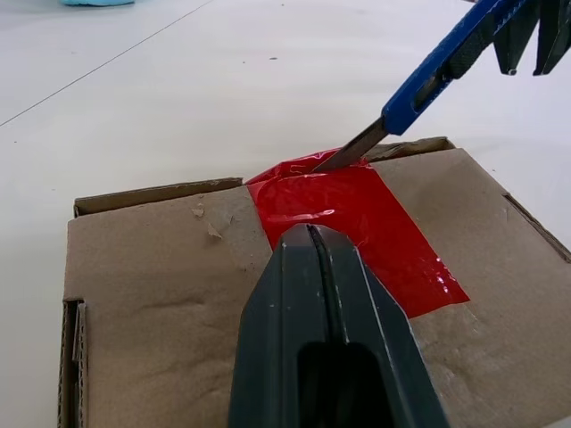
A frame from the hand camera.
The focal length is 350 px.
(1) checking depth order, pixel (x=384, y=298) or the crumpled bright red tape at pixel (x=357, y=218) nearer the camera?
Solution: pixel (x=384, y=298)
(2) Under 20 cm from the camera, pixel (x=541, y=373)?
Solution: yes
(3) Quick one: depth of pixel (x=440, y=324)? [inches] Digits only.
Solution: 3.8
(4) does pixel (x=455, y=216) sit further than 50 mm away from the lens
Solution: yes
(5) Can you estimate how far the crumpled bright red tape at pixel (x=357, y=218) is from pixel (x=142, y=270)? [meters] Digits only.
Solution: 0.069
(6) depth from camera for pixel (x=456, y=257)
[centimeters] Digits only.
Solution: 11.4
